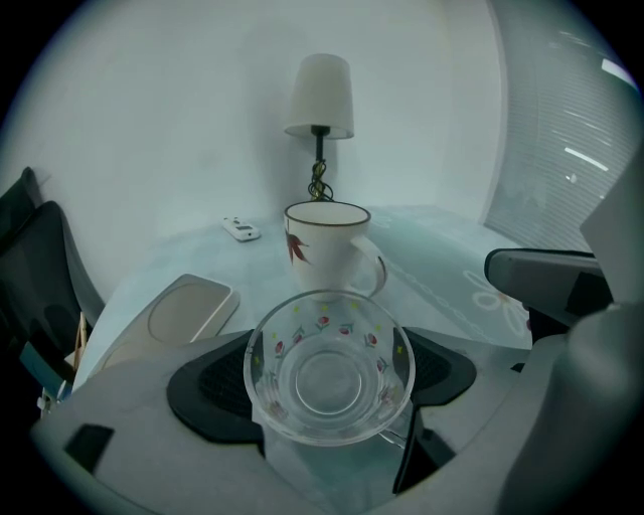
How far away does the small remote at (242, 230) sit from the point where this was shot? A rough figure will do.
~27 centimetres.
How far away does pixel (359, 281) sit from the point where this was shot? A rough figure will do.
~20 centimetres.
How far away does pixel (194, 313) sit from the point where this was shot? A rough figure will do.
~11 centimetres.
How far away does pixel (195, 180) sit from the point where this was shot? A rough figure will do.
~27 centimetres.
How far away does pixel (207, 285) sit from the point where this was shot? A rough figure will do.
~15 centimetres.
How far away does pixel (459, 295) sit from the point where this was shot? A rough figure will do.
~18 centimetres.
